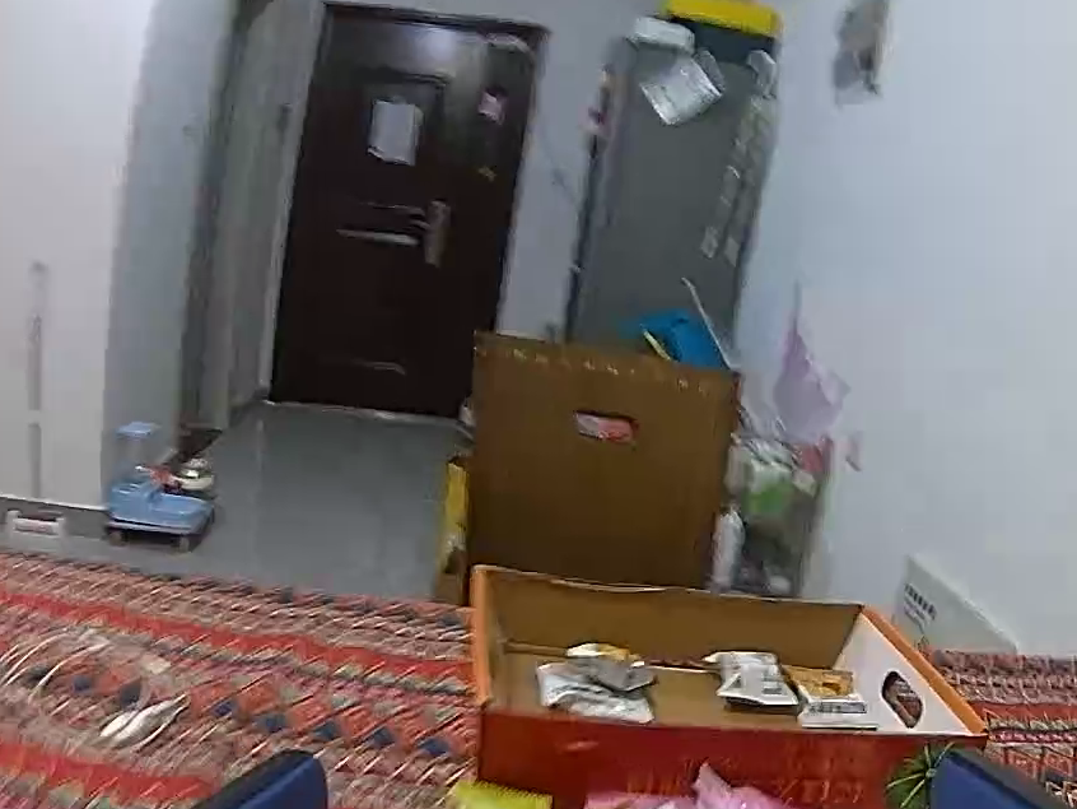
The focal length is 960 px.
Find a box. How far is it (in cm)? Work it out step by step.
Position in the image: (600, 450)
Endpoints: (473, 449), (723, 478)
Size in pixels = √((723 − 473)² + (478 − 449)²) = 252 px
Physical size ≈ 37.1 cm
Distance from the camera = focal length × physical size ÷ size in pixels = 960 × 37.1 ÷ 252 = 141.3 cm
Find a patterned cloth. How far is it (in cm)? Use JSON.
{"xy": [49, 651], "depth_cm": 58.9}
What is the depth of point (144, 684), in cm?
58.4
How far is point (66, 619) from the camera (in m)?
0.643
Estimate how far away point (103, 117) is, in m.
2.271
